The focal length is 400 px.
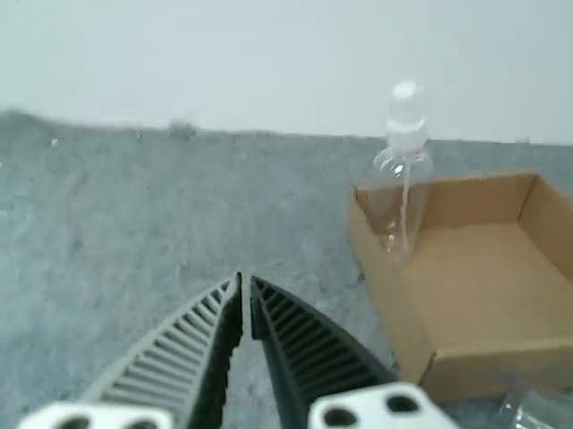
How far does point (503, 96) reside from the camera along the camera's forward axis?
542mm

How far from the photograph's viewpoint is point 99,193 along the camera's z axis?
0.487 m

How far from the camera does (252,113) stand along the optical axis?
2.010ft

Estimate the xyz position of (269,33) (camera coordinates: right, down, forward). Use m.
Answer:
(-0.021, -0.242, 0.532)

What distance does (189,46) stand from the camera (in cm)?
56.0

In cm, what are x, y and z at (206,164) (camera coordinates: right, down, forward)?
(-10.3, -7.1, 52.9)

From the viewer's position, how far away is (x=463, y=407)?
0.896 ft

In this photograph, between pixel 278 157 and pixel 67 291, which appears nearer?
pixel 67 291

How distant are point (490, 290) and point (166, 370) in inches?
13.95

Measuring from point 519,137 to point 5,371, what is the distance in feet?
2.147

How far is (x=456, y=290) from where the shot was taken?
37.1 centimetres

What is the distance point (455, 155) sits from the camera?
0.568 meters

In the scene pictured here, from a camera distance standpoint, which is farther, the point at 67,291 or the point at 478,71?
the point at 478,71

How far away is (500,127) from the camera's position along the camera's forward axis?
1.878 feet

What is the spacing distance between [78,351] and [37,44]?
19.26 inches

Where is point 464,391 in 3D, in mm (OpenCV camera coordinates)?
(119, 115, 268)

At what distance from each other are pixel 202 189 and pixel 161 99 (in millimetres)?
216

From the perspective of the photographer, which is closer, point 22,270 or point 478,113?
point 22,270

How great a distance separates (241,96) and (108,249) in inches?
11.88

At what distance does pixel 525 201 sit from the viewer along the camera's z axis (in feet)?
1.345

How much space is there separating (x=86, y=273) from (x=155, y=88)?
332mm
